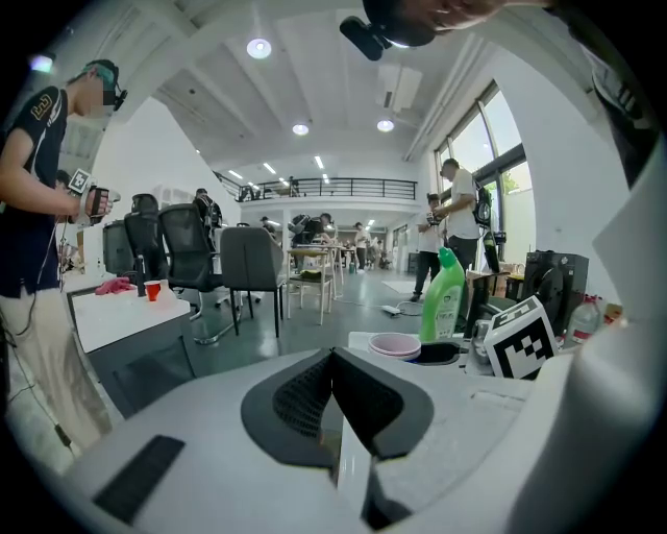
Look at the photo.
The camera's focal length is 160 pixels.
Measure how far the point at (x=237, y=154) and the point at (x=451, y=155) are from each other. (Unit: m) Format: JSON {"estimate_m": 7.88}
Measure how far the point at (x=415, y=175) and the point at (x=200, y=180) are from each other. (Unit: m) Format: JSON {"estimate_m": 6.91}
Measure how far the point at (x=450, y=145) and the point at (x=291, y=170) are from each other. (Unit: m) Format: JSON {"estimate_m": 5.95}
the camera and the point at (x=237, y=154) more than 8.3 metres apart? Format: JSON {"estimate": false}
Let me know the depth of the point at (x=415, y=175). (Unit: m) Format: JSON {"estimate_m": 5.12}
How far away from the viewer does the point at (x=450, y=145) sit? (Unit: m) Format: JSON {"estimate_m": 3.15}
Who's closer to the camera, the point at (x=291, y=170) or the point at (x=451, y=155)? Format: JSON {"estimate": "point at (x=451, y=155)"}
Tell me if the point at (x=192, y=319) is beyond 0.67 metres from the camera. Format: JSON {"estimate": true}
